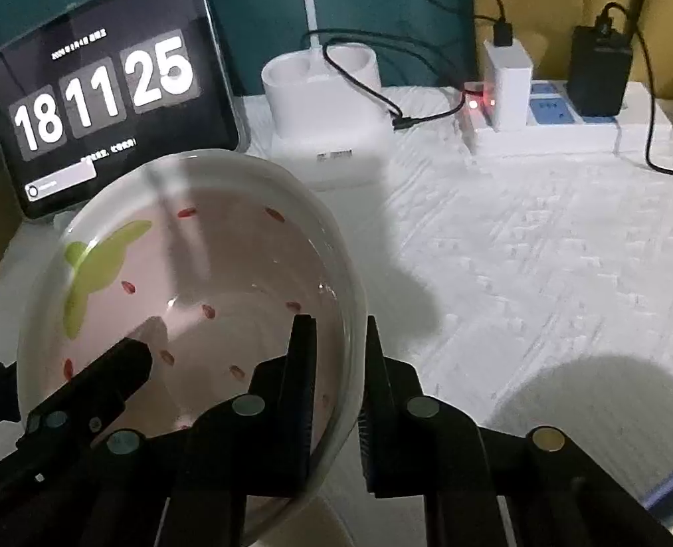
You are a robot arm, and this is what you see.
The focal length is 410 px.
[request] Which of these is closer to the viewer: the point at (285,465) or the point at (404,36)?
[reply] The point at (285,465).
[request] Compute the depth of the point at (497,139) in camera coordinates. (in inches)
[reply] 11.1 inches.
[request] Compared with the point at (357,494), is the point at (114,260) farther from the camera?
[reply] No.
[request] Which one is more in the foreground, the point at (158,185) or the point at (560,4)?
[reply] The point at (158,185).
[request] For the log: distance between the point at (114,260) and the point at (357,494) in inches?
[reply] 6.4 inches.
